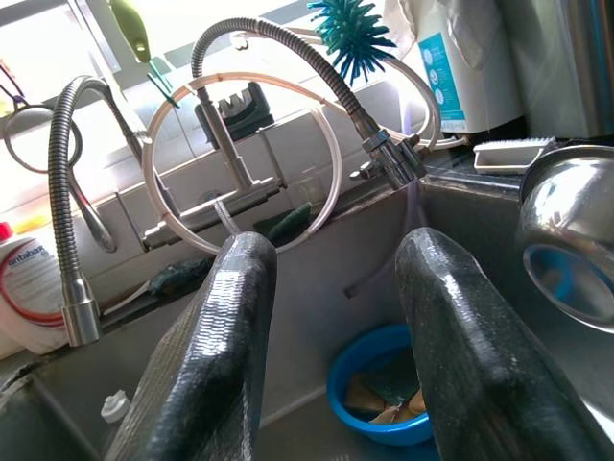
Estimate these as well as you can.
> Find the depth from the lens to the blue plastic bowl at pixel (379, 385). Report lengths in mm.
463 mm
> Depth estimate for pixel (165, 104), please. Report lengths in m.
0.434 m
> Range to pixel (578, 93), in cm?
32.7 cm
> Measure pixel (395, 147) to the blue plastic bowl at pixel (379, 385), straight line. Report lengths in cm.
29.3 cm
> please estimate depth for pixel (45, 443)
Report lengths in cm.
41.5 cm
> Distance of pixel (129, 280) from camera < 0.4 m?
Nope
